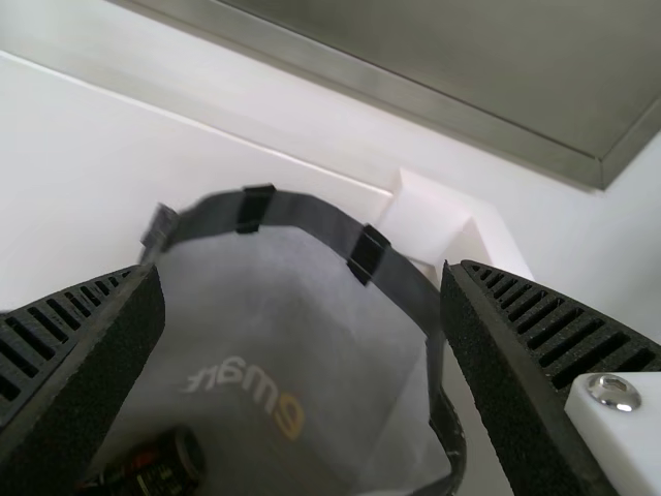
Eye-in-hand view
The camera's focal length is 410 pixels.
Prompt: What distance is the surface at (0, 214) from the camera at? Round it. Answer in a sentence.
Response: The surface at (0, 214) sits about 37 cm away.

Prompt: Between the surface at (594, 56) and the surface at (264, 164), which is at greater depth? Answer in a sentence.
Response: The surface at (594, 56) is the farther one.

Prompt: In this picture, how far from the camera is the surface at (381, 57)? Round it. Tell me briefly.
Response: Looks like 42 cm.

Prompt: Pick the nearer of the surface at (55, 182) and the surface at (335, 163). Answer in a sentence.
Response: It looks like the surface at (55, 182) is nearer.

